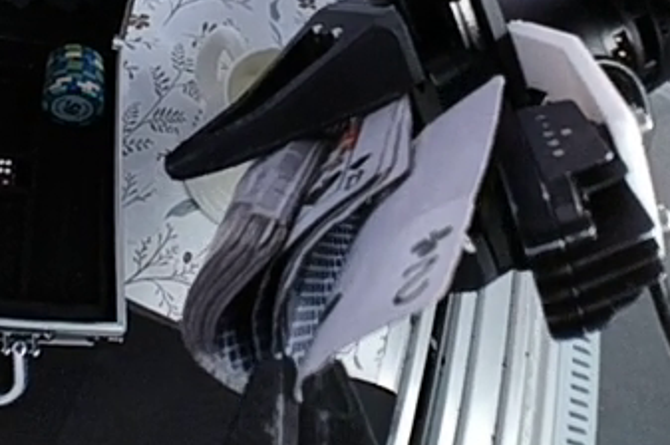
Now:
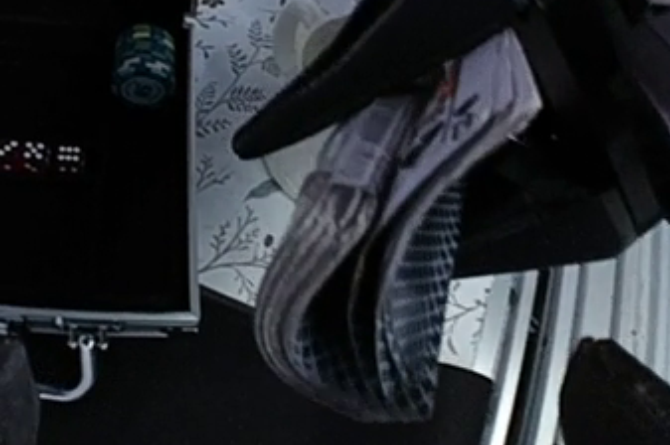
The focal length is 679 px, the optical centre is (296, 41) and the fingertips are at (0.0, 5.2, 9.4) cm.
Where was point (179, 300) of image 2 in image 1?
[106, 311]
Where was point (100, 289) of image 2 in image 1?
[31, 298]
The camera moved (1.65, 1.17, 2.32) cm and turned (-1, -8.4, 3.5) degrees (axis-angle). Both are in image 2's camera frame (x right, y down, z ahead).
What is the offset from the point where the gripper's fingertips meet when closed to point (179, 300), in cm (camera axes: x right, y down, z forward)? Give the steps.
Match in image 1: (106, 311)
Lens distortion: too large to triangulate
Depth ≈ 31.6 cm
Right of the camera ≈ -5.8 cm
Down from the camera ≈ 12.8 cm
Offset = (right, down, depth) - fingertips = (-5.8, 12.8, 31.6) - (0.0, 5.2, 9.4) = (-5.8, 7.6, 22.2) cm
If I closed now, would that point be between the fingertips? no
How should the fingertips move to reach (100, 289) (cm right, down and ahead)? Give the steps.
Match in image 1: (31, 298)
Lens distortion: too large to triangulate
Depth ≈ 32.0 cm
Right of the camera ≈ -10.0 cm
Down from the camera ≈ 12.6 cm
Offset = (right, down, depth) - fingertips = (-10.0, 12.6, 32.0) - (0.0, 5.2, 9.4) = (-10.0, 7.4, 22.6) cm
If I closed now, would that point be between the fingertips? no
